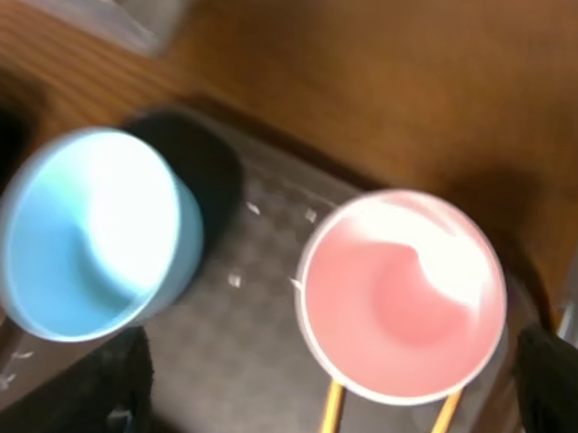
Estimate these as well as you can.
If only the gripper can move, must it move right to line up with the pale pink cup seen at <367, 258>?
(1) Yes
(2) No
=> (1) Yes
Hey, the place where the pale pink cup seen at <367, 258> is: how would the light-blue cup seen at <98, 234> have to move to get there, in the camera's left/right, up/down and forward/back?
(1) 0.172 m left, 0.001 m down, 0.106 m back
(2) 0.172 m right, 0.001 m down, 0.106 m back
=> (2) 0.172 m right, 0.001 m down, 0.106 m back
